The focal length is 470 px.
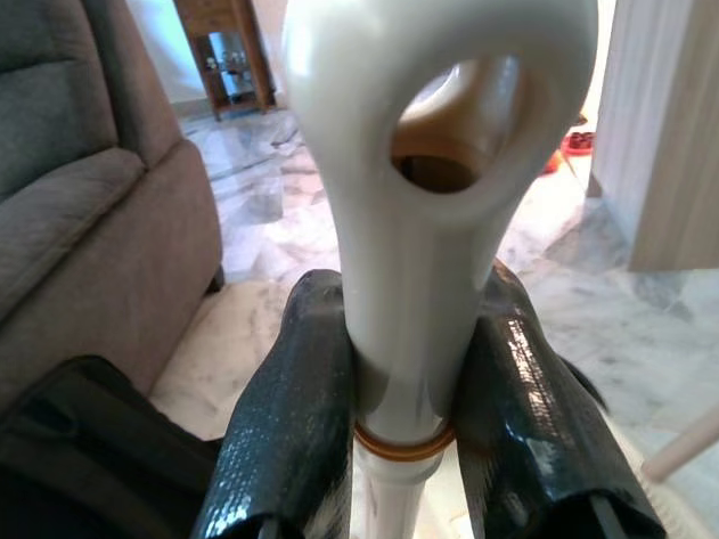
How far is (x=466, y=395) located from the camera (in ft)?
0.25

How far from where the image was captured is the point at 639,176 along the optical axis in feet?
3.58

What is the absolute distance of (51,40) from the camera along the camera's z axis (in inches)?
34.25

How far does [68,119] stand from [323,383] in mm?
1063

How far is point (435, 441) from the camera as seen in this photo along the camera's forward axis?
90 mm

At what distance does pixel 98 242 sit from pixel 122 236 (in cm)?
5.2

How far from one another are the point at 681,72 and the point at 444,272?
1.09 meters

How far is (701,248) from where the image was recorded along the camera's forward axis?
1.10m

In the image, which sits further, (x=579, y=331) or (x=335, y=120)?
(x=579, y=331)

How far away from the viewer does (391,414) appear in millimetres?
81

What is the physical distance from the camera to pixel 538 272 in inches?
48.89

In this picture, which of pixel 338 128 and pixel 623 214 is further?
pixel 623 214

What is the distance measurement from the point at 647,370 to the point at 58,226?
1169 mm

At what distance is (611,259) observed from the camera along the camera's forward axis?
122.8cm

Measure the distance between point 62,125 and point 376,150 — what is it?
41.81 inches

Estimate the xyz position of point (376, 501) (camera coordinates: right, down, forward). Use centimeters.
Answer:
(0.4, 5.8, 11.5)

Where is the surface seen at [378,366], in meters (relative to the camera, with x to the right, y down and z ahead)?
(0.003, 0.015, 0.073)

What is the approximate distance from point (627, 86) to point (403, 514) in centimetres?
131.4

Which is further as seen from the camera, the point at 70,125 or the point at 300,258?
the point at 300,258

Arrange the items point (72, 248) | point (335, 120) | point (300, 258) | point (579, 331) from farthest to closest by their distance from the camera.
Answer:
point (300, 258)
point (579, 331)
point (72, 248)
point (335, 120)

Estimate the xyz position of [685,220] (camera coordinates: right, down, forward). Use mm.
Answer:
(748, -112, 1056)

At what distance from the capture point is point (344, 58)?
0.06 metres

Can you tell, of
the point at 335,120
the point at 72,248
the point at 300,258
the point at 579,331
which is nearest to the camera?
the point at 335,120
